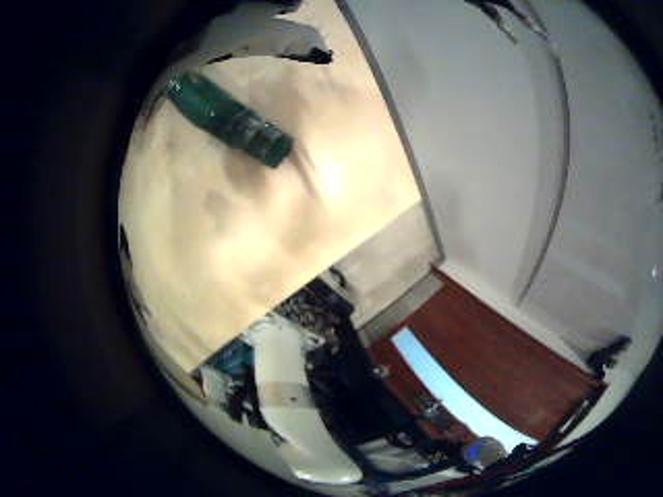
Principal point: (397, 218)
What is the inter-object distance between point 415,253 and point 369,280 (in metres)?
0.452

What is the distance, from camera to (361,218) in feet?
0.642

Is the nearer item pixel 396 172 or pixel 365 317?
pixel 396 172

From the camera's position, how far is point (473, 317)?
3.346ft

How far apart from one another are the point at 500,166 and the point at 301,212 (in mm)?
650

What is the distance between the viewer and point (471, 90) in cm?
40.8

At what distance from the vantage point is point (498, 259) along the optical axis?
2.710 feet

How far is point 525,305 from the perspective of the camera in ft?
2.564

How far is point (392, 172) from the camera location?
0.650 ft

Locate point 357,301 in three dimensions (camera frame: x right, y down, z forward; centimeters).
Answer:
(-33.4, 67.8, 116.2)

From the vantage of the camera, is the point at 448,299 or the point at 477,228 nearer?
the point at 477,228

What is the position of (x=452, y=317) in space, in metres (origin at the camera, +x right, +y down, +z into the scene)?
(0.450, 0.817, 1.105)

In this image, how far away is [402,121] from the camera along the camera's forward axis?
80.0 centimetres

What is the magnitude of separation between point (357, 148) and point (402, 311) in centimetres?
149.3

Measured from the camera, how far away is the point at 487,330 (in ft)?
2.957

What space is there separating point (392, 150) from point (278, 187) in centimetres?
13.9

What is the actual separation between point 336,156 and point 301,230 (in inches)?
3.66

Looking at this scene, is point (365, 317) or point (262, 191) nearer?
point (262, 191)

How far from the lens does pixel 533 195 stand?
1.495 ft

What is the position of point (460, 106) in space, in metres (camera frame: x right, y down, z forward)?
(0.241, -0.431, 0.488)

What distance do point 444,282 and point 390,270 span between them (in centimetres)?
53.9

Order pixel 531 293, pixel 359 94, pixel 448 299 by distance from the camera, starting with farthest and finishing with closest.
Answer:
pixel 448 299 → pixel 531 293 → pixel 359 94

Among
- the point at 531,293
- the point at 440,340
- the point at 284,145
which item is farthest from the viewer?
the point at 440,340
